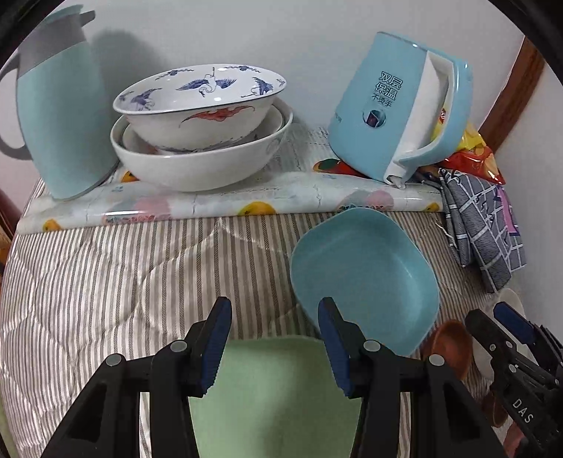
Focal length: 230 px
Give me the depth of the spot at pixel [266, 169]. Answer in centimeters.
Roughly 27.3 cm from the viewpoint.
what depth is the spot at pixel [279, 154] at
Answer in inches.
11.6 in, roughly.
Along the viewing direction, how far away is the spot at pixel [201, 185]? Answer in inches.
That's 7.5 in.
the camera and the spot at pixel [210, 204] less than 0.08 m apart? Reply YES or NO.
NO
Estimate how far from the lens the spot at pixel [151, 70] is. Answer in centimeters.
It's roughly 22.6 cm from the lens.
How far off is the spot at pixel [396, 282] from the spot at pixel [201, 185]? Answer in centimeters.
Roughly 21.3 cm in a straight line.
